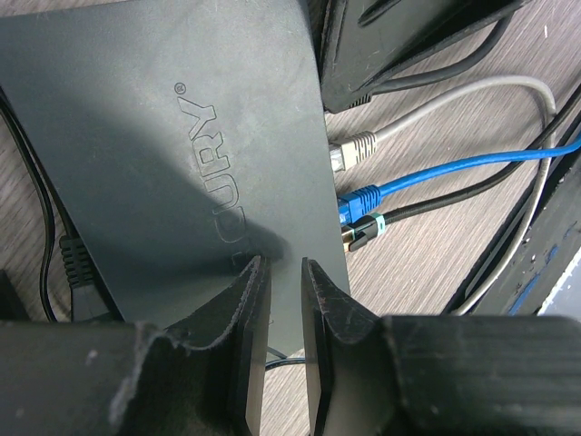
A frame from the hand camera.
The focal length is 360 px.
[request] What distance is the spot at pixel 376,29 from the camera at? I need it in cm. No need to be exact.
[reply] 12 centimeters
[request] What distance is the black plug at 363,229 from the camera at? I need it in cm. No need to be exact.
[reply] 17 centimeters
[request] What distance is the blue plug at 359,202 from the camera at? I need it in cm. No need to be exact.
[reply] 18 centimeters
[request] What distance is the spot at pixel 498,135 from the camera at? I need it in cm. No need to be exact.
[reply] 25 centimeters
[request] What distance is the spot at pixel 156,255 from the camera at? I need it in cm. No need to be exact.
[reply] 12 centimeters
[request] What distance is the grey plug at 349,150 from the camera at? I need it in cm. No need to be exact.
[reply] 16 centimeters
